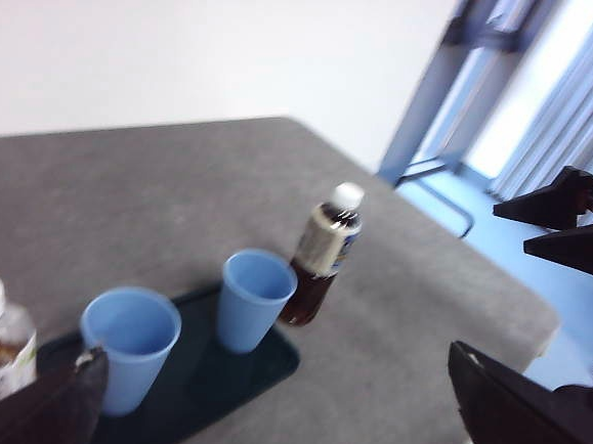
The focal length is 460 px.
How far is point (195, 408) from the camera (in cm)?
49.6
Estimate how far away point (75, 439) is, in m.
0.106
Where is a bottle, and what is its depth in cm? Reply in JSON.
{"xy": [332, 229], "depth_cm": 54.7}
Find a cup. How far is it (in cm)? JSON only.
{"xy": [132, 321], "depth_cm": 45.9}
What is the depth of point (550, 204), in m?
0.410
